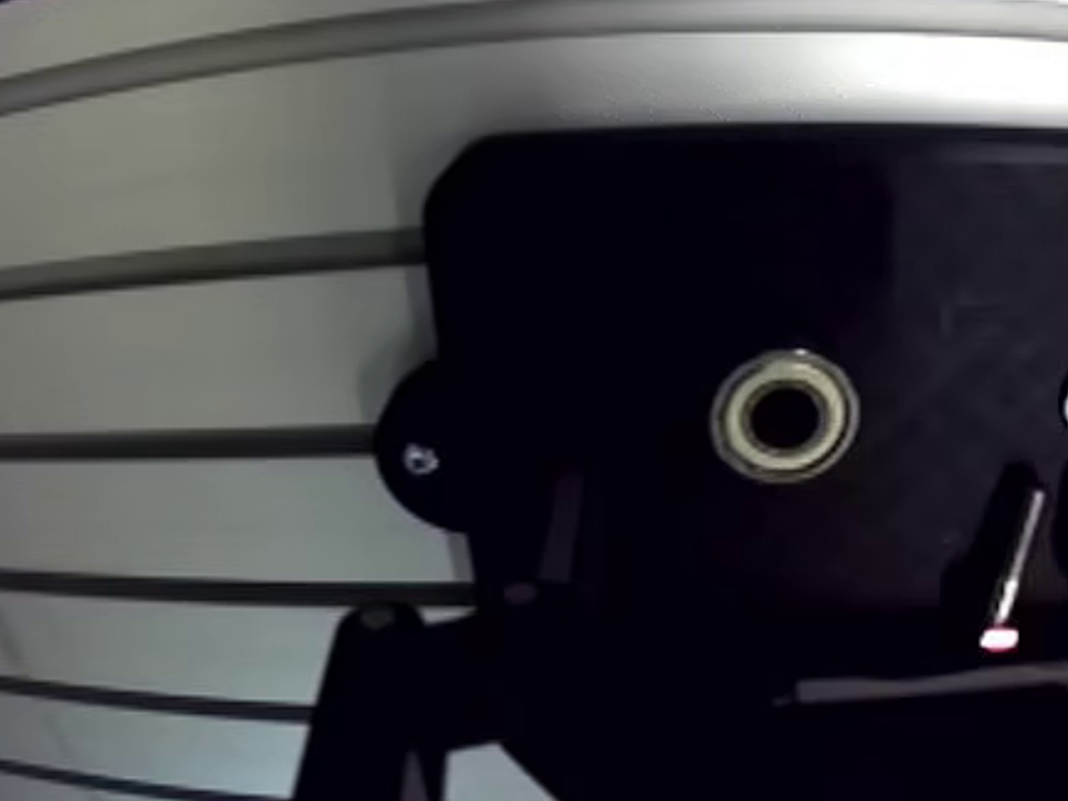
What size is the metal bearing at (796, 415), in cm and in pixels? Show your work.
Real size ≈ 3.4 cm
Opposite edges: (710, 415), (856, 415)
Apparent size = 856 - 710 = 146 px
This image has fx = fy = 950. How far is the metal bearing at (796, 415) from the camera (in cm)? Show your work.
Distance = focal length × real size / apparent size = 950 × 3.4 / 146 = 22.1 cm
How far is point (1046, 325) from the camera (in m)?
0.217
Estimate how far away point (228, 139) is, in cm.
19.7
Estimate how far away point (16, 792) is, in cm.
30.0
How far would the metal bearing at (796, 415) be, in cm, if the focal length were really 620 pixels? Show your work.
Distance = focal length × real size / apparent size = 620 × 3.4 / 146 = 14.4 cm
